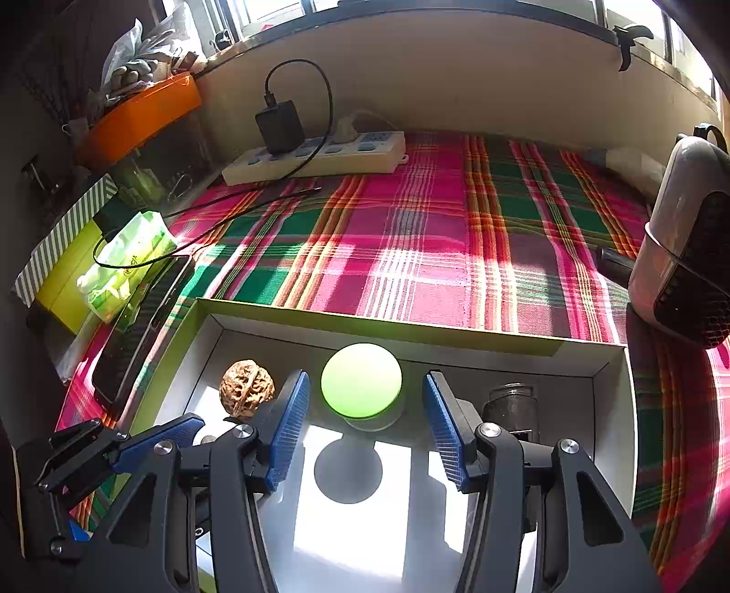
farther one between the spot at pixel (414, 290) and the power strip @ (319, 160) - The power strip @ (319, 160).
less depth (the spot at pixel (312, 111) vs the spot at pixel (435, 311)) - The spot at pixel (435, 311).
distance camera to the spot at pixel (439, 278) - 7 inches.
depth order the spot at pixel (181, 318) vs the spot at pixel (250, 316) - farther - The spot at pixel (181, 318).
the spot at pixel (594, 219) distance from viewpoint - 7 inches.
